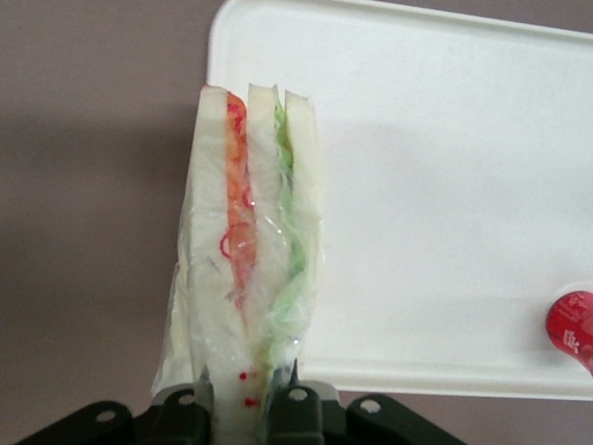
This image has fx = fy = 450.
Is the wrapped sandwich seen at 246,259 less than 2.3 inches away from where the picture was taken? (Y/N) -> N.
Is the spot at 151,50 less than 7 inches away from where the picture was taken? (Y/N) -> N.
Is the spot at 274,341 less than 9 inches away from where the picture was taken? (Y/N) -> Y.
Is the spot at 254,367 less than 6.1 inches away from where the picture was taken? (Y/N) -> Y.
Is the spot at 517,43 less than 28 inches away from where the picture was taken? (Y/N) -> Y.
